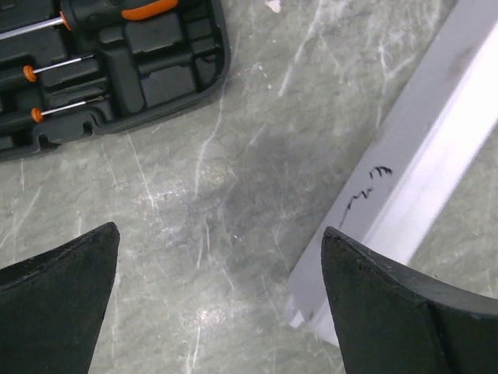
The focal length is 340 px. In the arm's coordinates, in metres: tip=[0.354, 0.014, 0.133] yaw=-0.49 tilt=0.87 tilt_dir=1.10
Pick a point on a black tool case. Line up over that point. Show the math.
Black tool case: at (137, 79)
Where the gripper would land: (229, 210)
Offset right in the image ≈ -0.068 m
Offset up in the image ≈ 0.096 m
Image right, in the arm's axes = (cos(yaw), sin(yaw)) = (cos(-0.49), sin(-0.49)) = (0.882, -0.471)
Image up, in the arm's axes = (-sin(yaw), cos(yaw)) = (0.471, 0.882)
Move = offset right × image right + offset up × image up = -0.068 × (0.882, -0.471) + 0.096 × (0.471, 0.882) = (-0.015, 0.117) m
New position = tip + move = (0.354, 0.014) + (-0.015, 0.117) = (0.339, 0.131) m
Length of the move = √((-0.015)² + 0.117²) = 0.118 m
Lined up to begin with (within 0.02 m)? 0.118 ≥ 0.02, so no
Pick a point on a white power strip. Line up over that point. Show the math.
White power strip: at (444, 138)
Where the gripper would land: (229, 210)
Offset right in the image ≈ 0.121 m
Offset up in the image ≈ 0.047 m
Image right, in the arm's axes = (cos(yaw), sin(yaw)) = (cos(-0.49), sin(-0.49)) = (0.882, -0.471)
Image up, in the arm's axes = (-sin(yaw), cos(yaw)) = (0.471, 0.882)
Move = offset right × image right + offset up × image up = 0.121 × (0.882, -0.471) + 0.047 × (0.471, 0.882) = (0.129, -0.016) m
New position = tip + move = (0.354, 0.014) + (0.129, -0.016) = (0.483, -0.002) m
Length of the move = √(0.129² + (-0.016)²) = 0.130 m
Lined up to begin with (within 0.02 m)? 0.130 ≥ 0.02, so no
